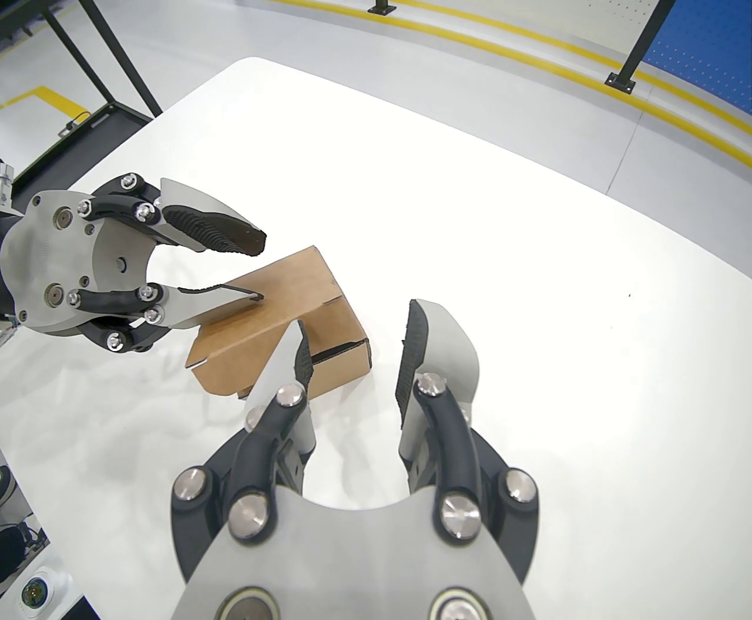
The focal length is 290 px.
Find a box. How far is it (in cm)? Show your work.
Pixel: (231, 351)
Opposite edges: (194, 374), (349, 305)
Span in the image = sqrt((349 - 194)^2 + (374 - 305)^2) = 170 px
True span ≈ 8.9 cm
Depth = focal length * true span / span in the image = 290 * 8.9 / 170 = 15.2 cm
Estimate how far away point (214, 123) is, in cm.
39.5
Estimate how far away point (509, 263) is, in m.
0.275
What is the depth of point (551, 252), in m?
0.276
